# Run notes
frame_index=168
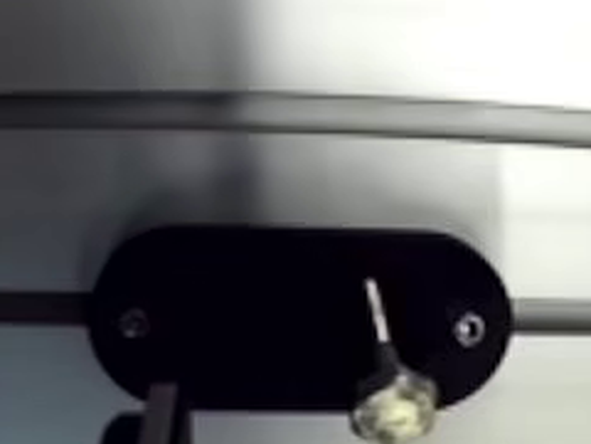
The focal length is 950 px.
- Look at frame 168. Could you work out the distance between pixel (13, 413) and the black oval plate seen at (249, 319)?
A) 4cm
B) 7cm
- B)
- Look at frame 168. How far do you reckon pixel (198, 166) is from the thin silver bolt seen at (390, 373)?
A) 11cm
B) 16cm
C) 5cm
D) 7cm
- D)
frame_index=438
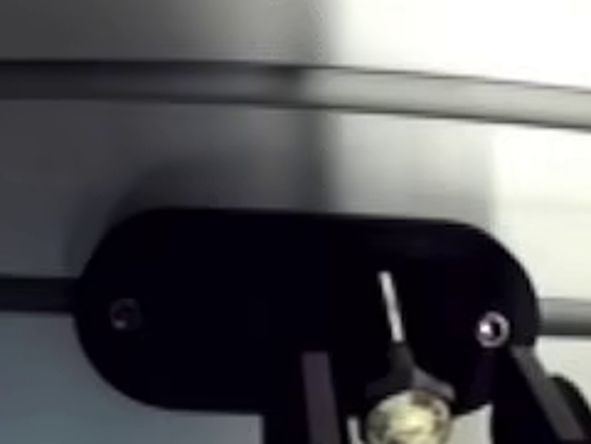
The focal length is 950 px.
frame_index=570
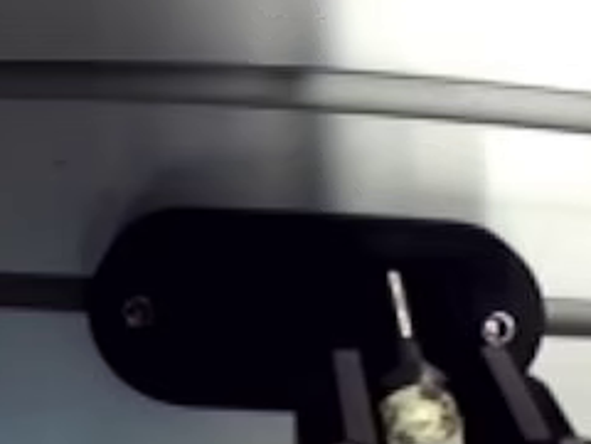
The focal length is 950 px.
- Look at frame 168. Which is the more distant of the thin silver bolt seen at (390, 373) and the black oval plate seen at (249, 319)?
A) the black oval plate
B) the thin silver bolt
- A)
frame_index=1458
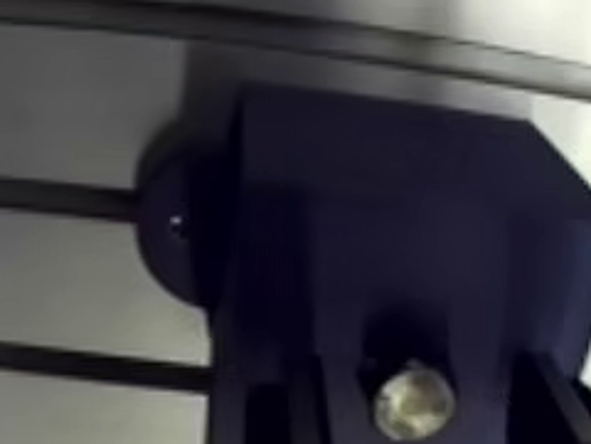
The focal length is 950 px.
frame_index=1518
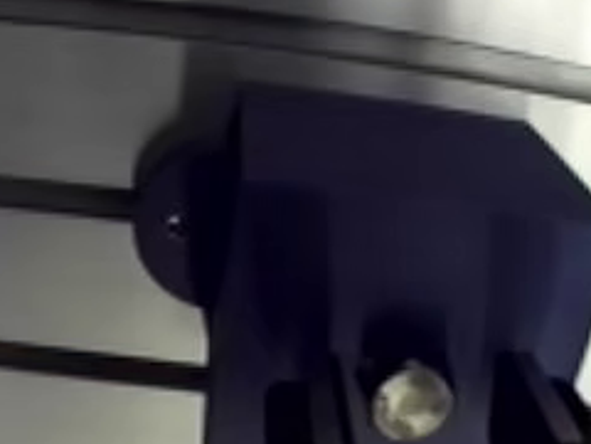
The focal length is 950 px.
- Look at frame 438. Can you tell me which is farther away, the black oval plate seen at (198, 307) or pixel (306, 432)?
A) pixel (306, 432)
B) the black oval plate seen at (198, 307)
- B)
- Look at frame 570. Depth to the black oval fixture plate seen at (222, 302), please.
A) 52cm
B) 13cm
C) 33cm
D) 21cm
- D)
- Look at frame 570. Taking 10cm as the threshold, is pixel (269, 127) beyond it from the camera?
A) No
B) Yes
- B)
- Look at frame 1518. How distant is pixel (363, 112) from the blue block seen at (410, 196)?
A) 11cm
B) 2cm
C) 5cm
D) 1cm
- C)
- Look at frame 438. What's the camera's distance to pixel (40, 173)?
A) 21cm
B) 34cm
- A)
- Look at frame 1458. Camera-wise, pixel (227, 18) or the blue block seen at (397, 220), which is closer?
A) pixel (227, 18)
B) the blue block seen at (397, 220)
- B)
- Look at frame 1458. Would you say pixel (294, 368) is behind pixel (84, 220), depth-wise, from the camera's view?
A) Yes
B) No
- B)
